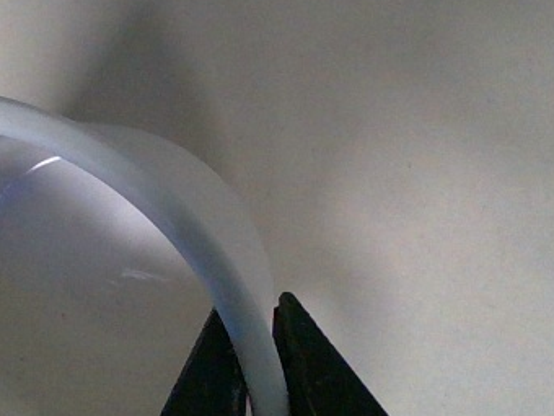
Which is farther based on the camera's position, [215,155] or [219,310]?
[215,155]

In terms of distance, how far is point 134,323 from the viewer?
175mm

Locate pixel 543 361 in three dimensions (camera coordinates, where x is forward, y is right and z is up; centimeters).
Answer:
(17.7, 6.8, -3.9)

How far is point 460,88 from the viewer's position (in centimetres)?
17.6

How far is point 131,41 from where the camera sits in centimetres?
18.3

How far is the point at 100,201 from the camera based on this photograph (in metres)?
0.173

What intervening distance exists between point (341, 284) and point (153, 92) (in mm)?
75

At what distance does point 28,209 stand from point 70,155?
0.349 ft

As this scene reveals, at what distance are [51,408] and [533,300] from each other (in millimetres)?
127

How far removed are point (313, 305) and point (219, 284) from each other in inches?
4.19

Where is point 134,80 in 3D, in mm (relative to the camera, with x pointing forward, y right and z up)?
(183, -41, 37)

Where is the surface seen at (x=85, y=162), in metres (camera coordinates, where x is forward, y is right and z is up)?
(0.074, -0.022, 0.005)

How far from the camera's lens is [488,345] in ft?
0.585

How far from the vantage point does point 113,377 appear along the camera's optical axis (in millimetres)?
171

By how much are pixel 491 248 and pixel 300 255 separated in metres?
0.050

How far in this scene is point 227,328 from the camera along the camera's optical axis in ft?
0.264

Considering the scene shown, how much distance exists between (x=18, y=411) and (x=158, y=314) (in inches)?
1.69

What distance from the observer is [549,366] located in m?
0.177

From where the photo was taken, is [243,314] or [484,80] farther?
[484,80]

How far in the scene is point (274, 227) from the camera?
18.1 cm
